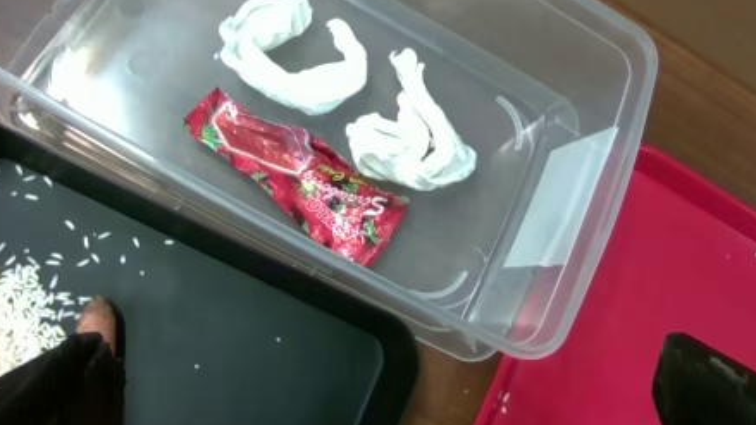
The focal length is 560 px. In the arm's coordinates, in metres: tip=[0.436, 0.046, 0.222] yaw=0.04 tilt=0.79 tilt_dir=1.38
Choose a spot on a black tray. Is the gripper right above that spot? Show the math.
Black tray: at (274, 367)
Where the gripper would land: (291, 349)
Offset right in the image ≈ -0.009 m
Offset up in the image ≈ -0.010 m
Image right, in the arm's axes = (cos(yaw), sin(yaw)) = (cos(0.04), sin(0.04)) = (0.999, 0.040)
Image up, in the arm's axes = (-sin(yaw), cos(yaw)) = (-0.040, 0.999)
Move = offset right × image right + offset up × image up = -0.009 × (0.999, 0.040) + (-0.010) × (-0.040, 0.999) = (-0.009, -0.010) m
Goal = tip + move = (0.436, 0.046) + (-0.009, -0.010) = (0.427, 0.036) m
Distance to move = √((-0.009)² + (-0.010)²) = 0.013 m
Lined up (within 0.02 m)? 0.013 < 0.02, so yes
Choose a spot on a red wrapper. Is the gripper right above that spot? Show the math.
Red wrapper: at (340, 207)
Where the gripper would land: (291, 349)
Offset right in the image ≈ 0.021 m
Offset up in the image ≈ 0.078 m
Image right, in the arm's axes = (cos(yaw), sin(yaw)) = (cos(0.04), sin(0.04)) = (0.999, 0.040)
Image up, in the arm's axes = (-sin(yaw), cos(yaw)) = (-0.040, 0.999)
Move = offset right × image right + offset up × image up = 0.021 × (0.999, 0.040) + 0.078 × (-0.040, 0.999) = (0.018, 0.079) m
Goal = tip + move = (0.436, 0.046) + (0.018, 0.079) = (0.454, 0.125) m
Distance to move = √(0.018² + 0.079²) = 0.081 m
Lined up (within 0.02 m)? 0.081 ≥ 0.02, so no
